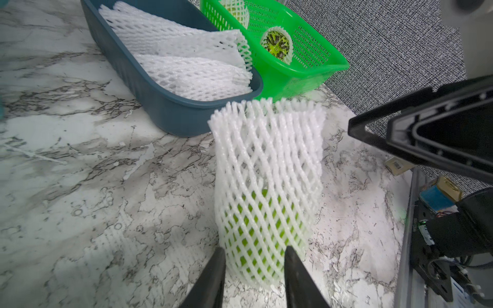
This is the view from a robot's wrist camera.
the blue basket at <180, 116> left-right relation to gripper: Left.
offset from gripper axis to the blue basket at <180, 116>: 2.9 inches left and 1.7 inches up.
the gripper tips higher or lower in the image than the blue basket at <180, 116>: Lower.
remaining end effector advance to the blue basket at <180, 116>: 4.5 inches.
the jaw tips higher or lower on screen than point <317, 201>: Lower.
